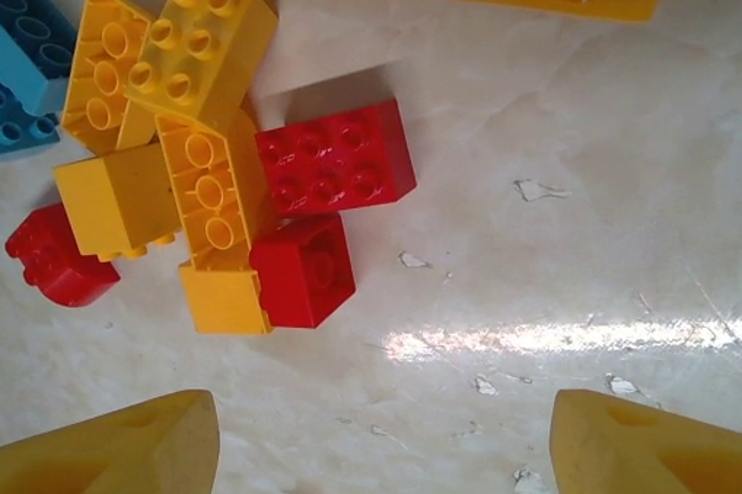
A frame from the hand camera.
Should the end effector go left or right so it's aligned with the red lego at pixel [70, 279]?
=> Left.
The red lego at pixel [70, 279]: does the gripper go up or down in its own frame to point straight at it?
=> Down.
